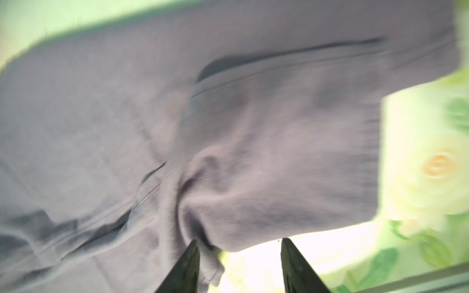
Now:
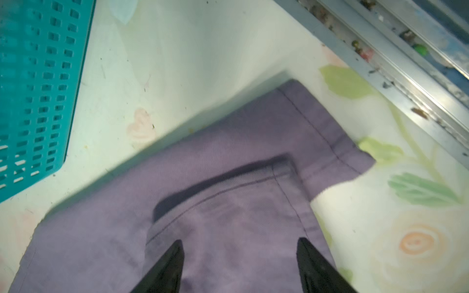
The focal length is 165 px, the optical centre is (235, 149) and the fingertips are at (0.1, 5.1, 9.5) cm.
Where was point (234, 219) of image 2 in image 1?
[297, 100]
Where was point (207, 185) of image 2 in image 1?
[281, 53]
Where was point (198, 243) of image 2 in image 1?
[245, 120]
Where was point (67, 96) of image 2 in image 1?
out of view
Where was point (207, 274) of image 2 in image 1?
[241, 156]
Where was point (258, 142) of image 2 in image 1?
[362, 15]
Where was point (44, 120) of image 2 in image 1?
out of view
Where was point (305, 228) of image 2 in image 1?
[370, 119]
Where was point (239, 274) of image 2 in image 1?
[271, 165]
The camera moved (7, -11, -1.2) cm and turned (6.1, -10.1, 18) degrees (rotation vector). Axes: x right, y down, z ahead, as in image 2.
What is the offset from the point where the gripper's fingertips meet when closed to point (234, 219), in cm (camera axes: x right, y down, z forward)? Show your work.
In image 1: (297, 100)
Lens distortion: small
Corrected for the turn = (297, 100) rotated by (-6.1, 10.1, -18) degrees = (313, 93)
Shift in y = 93 - 219 = -126 px
Pixels from centre = 93 - 149 = -56 px
Depth = (focal length · move down - pixels from centre · move ahead) / shift = (165 · (-11) - (-56) · (-1.2)) / (-126) = (-1815 - 67.2) / (-126) = -1882.2 / (-126) = 14.9 cm
Right of the camera ≈ -0.1 cm
Down from the camera ≈ 5.9 cm
Offset = (right, down, depth) - fingertips = (-0.1, 5.9, 14.9) - (0.1, 5.1, 9.5) = (-0.2, 0.8, 5.4) cm
If I closed now, would that point be between the fingertips? no
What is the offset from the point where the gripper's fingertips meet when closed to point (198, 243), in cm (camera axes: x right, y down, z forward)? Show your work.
In image 1: (245, 120)
Lens distortion: small
Corrected for the turn = (245, 120) rotated by (-6.1, 10.1, -18) degrees = (267, 131)
Shift in y = 131 - 243 = -112 px
Pixels from centre = 131 - 149 = -18 px
Depth = (focal length · move down - pixels from centre · move ahead) / shift = (165 · (-11) - (-18) · (-1.2)) / (-112) = (-1815 - 21.6) / (-112) = -1836.6 / (-112) = 16.4 cm
Right of the camera ≈ -3.6 cm
Down from the camera ≈ 8.7 cm
Offset = (right, down, depth) - fingertips = (-3.6, 8.7, 16.4) - (0.1, 5.1, 9.5) = (-3.7, 3.6, 6.9) cm
If I closed now, would that point be between the fingertips? no
